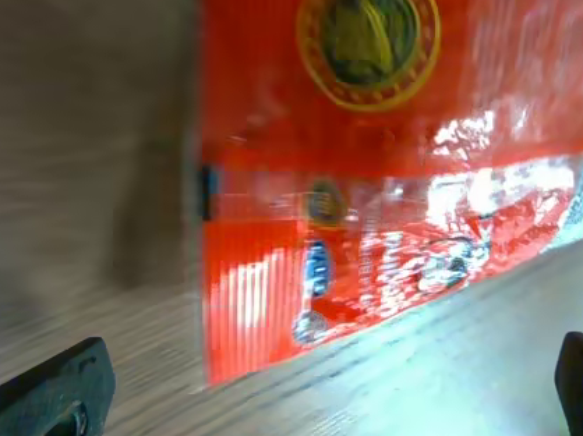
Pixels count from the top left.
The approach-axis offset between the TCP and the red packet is 3.0 cm.
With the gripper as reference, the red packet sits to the right.
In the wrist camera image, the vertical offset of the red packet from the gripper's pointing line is 3.8 cm up.
